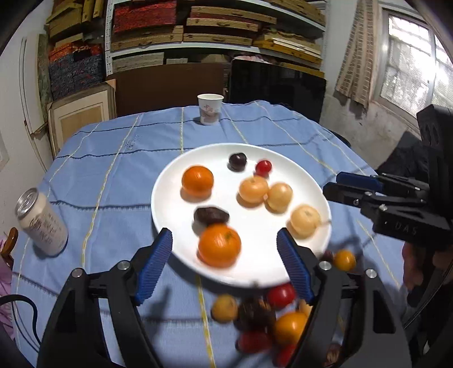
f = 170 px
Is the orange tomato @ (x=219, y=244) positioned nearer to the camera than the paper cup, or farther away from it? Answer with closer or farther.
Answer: Closer.
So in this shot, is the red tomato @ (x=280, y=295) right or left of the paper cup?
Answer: Right.
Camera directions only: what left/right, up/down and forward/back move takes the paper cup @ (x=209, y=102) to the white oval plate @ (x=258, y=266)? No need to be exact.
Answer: 3 inches right, 13 inches down and 10 inches back.
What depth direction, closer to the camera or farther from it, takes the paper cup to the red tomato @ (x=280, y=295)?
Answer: Closer.
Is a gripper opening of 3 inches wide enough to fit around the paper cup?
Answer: Yes.
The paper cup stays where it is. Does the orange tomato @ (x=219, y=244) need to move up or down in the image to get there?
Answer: Up.
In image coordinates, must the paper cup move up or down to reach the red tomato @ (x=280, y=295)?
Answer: Down.
